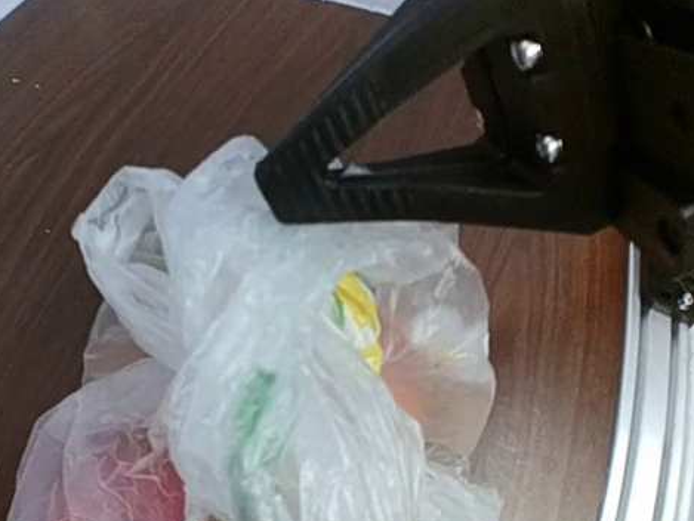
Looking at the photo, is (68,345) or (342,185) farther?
(68,345)

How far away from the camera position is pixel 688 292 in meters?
0.316

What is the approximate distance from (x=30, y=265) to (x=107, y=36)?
0.274 meters

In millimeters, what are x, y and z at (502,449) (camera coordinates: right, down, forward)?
(90, 106, 261)

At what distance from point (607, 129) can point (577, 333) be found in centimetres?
24.0

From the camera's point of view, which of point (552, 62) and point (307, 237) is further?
point (307, 237)

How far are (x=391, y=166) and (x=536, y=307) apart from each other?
0.227 m

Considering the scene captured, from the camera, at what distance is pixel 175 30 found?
1.444ft

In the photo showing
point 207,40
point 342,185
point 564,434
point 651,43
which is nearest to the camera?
point 651,43

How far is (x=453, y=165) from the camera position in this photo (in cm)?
12.2

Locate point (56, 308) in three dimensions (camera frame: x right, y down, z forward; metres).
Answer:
(-0.185, 0.029, 0.281)

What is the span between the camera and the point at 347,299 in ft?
0.382

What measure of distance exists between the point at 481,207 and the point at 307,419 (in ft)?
0.196

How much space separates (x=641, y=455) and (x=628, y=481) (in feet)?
0.067

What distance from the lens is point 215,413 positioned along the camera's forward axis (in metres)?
0.090

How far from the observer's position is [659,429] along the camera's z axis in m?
0.271

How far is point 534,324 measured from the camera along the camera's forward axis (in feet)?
0.996

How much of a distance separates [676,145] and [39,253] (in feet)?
1.157

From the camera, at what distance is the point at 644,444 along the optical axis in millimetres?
266

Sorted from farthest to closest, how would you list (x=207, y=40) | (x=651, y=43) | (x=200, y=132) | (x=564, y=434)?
(x=207, y=40)
(x=200, y=132)
(x=564, y=434)
(x=651, y=43)

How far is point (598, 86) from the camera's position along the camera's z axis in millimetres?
90

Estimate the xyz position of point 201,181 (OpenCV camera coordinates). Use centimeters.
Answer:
(-3.5, -2.0, 11.8)
